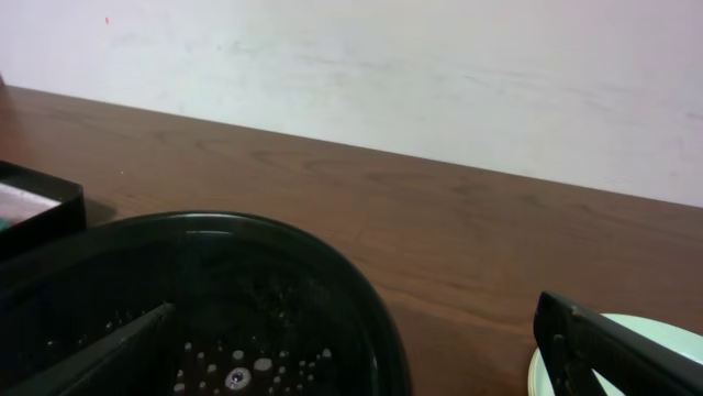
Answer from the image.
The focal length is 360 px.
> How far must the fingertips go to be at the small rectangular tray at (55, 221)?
37.5 centimetres
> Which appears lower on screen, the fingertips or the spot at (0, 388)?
the spot at (0, 388)
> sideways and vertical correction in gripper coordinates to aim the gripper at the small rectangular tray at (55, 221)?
28.4 centimetres to the left, 9.2 centimetres down
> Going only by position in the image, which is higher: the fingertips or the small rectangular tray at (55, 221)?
the small rectangular tray at (55, 221)
